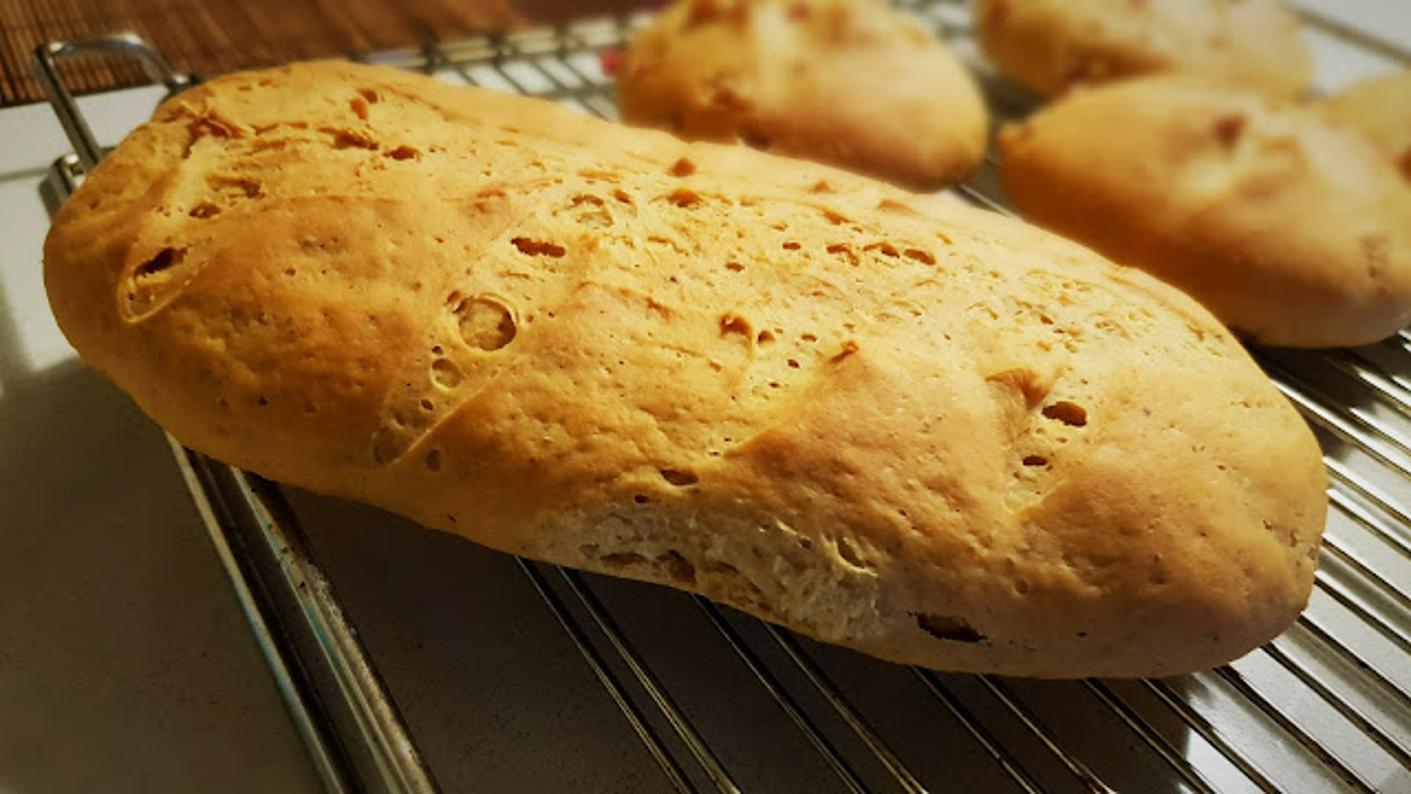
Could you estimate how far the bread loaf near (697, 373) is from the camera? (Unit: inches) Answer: 12.2
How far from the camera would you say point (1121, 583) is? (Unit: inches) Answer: 11.9
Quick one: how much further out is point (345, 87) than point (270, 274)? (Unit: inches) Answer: 2.1
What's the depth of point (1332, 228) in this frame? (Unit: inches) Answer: 16.8
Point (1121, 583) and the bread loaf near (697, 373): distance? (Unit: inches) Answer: 3.9
